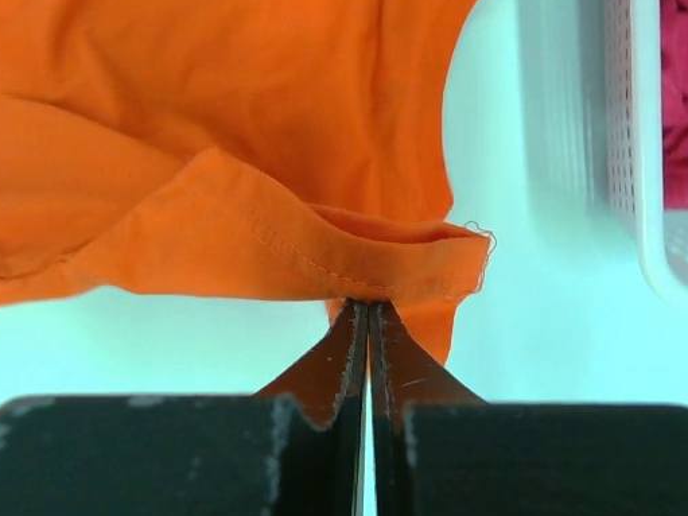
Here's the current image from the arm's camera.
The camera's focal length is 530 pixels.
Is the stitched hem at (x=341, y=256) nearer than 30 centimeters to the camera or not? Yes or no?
yes

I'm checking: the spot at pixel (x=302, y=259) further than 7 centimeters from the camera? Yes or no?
yes

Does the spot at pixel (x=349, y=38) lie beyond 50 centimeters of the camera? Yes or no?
no

